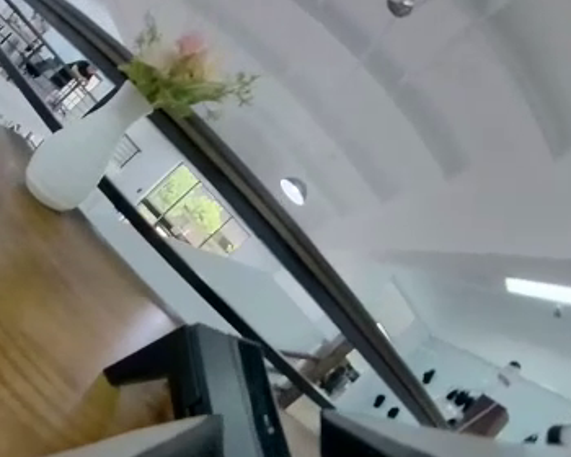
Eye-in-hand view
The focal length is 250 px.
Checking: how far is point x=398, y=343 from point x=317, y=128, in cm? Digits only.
419.6

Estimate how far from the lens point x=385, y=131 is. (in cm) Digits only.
380.2

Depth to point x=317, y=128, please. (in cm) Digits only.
474.6

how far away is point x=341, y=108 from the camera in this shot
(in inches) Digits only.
162.5

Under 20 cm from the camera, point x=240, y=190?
No.

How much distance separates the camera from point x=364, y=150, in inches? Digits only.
168.6

